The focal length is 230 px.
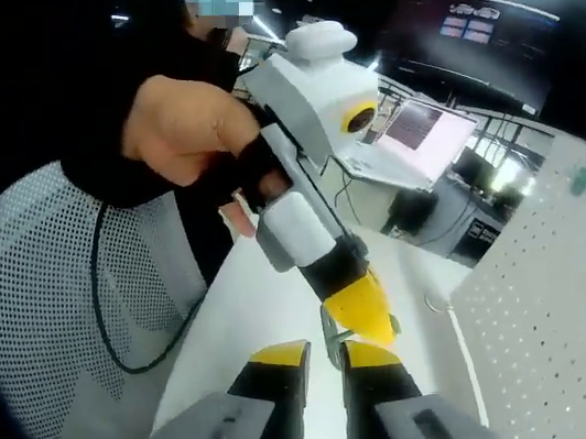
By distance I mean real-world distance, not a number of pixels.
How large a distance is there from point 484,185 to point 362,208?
157.8 cm

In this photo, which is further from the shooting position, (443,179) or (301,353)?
(443,179)

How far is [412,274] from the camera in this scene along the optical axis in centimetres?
39.7

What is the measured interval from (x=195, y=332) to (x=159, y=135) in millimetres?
183

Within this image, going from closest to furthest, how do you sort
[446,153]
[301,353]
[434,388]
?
[301,353] → [434,388] → [446,153]

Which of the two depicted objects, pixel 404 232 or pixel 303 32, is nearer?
pixel 303 32

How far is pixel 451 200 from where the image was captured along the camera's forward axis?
1.98 metres

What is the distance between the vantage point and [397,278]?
37.3cm

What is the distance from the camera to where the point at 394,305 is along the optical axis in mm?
314

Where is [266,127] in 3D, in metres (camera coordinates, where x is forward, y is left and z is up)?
(0.105, 0.014, 0.044)

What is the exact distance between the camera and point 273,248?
12.2 cm

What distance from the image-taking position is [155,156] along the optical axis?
0.416 ft

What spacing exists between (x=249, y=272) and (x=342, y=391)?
7.23 inches

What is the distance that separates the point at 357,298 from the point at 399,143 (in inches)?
27.82

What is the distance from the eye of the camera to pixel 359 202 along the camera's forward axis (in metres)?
2.44

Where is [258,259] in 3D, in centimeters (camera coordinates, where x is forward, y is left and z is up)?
(32.0, 4.9, -5.5)

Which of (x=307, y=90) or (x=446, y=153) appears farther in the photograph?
(x=446, y=153)

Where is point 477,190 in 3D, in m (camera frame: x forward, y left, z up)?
(2.079, -2.124, 0.373)

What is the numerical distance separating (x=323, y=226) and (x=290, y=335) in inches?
7.26

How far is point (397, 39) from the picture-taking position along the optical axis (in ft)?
1.74

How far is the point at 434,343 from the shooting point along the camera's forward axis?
26.0 centimetres

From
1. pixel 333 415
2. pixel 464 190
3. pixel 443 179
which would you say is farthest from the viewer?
pixel 443 179

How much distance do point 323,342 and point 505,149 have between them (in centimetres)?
496.6
